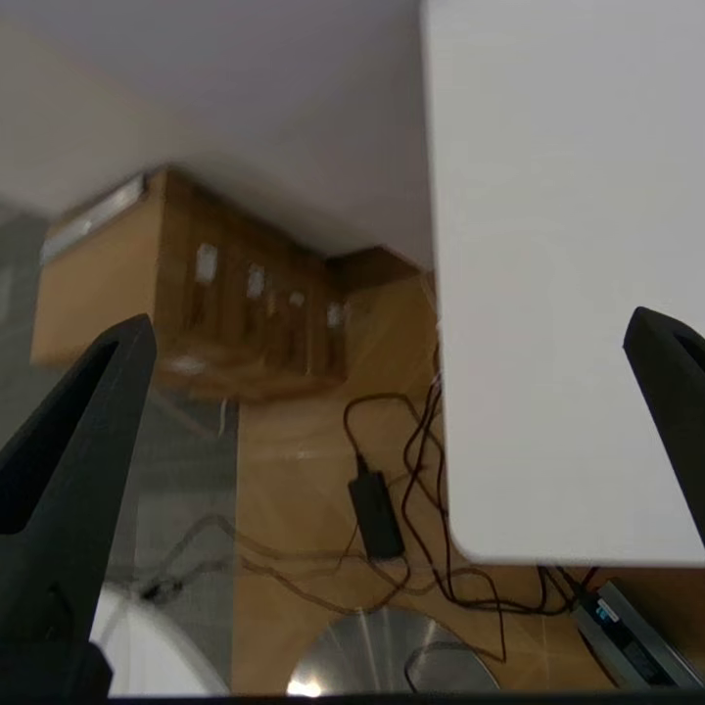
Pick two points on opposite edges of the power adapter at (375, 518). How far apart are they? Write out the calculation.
Physical span ≈ 25.0 cm
Opposite edges: (358, 455), (387, 559)
Span in the image = √((387 - 358)² + (559 - 455)²) = 108 px
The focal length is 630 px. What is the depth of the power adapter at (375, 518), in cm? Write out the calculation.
Distance = focal length × physical span / span in the image = 630 × 25.0 / 108 = 145.8 cm
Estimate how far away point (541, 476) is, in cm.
50.6
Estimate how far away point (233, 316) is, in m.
1.27
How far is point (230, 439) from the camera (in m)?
1.78
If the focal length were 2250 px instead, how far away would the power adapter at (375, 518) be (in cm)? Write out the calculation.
Distance = focal length × physical span / span in the image = 2250 × 25.0 / 108 = 520.8 cm
